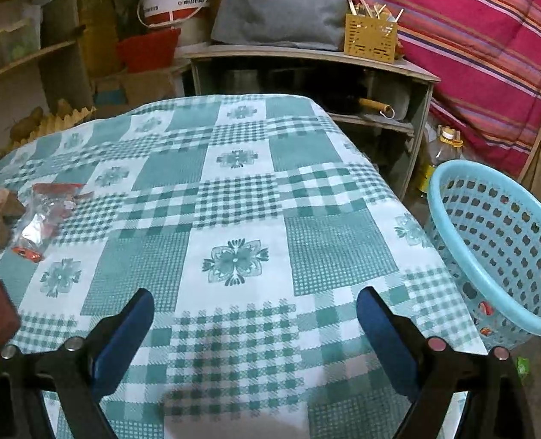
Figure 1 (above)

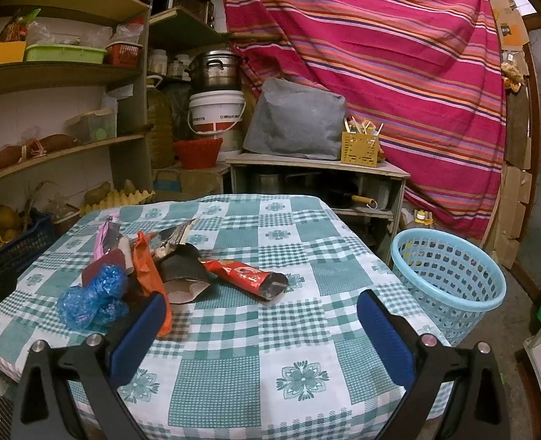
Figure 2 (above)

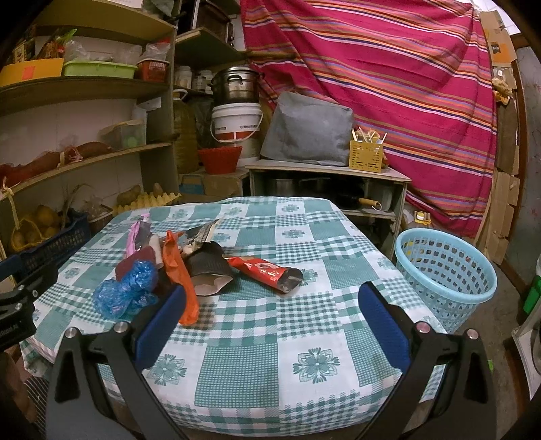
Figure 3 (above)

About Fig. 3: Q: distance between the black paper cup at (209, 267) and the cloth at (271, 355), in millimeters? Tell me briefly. Around 143 millimeters, point to point.
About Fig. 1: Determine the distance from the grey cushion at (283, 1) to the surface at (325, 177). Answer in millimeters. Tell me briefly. Somewhere around 695 millimeters.
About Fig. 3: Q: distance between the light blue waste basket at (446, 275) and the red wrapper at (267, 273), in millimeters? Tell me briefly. About 462 millimeters.
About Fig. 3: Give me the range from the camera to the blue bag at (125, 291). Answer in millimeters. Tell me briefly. Approximately 200 millimeters.
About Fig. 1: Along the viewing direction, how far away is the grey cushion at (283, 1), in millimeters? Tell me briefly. Around 597 millimeters.
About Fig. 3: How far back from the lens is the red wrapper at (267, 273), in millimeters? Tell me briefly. Looks like 259 millimeters.
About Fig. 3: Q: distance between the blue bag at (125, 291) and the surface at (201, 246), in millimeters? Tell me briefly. My estimate is 129 millimeters.
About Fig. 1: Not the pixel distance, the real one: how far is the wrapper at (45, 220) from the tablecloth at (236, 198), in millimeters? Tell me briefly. The distance is about 230 millimeters.
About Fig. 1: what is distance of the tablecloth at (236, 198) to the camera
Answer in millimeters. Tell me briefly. Looks like 249 millimeters.
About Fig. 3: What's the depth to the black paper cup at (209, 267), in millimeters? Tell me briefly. Depth: 272 millimeters.
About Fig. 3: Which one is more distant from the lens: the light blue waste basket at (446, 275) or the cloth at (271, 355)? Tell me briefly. The farther one is the light blue waste basket.
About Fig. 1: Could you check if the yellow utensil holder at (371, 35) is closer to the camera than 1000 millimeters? yes
